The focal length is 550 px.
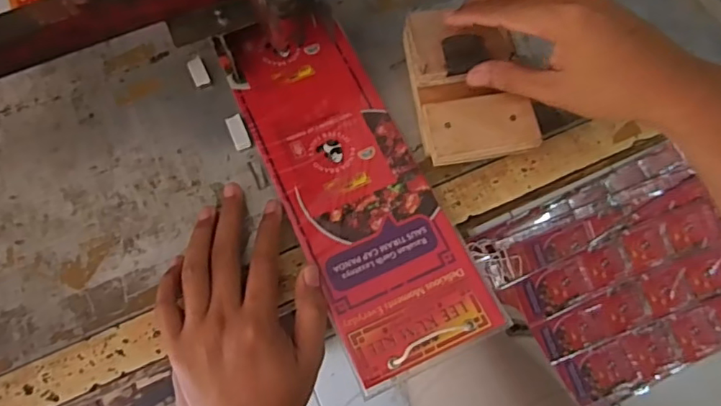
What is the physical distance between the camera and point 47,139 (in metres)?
0.432

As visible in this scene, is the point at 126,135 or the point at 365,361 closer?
the point at 365,361

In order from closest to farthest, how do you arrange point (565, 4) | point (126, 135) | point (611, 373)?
point (565, 4) → point (126, 135) → point (611, 373)

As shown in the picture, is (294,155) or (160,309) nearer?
(160,309)

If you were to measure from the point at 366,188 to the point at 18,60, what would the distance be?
0.260 meters

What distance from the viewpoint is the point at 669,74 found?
338 mm

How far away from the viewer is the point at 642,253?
1281mm

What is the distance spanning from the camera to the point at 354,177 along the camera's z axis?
416mm

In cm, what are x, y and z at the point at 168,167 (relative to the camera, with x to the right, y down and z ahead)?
(-14.8, -2.7, 42.2)

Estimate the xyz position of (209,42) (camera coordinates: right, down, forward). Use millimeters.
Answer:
(-128, -136, 463)

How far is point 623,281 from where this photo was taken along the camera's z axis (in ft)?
4.156

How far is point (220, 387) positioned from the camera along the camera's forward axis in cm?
35.4

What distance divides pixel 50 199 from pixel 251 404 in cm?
21.8

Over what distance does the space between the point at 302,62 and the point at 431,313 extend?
229mm

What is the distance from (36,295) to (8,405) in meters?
0.073

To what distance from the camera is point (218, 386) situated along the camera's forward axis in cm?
35.5

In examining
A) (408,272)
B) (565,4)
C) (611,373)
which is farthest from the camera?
(611,373)

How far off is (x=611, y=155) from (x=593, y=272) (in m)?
0.905

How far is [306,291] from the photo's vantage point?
14.57 inches

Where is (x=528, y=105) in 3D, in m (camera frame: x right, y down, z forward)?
(0.122, -0.071, 0.399)

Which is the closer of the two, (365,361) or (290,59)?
(365,361)

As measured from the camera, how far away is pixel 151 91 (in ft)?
1.470

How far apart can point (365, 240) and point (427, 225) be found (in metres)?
0.046
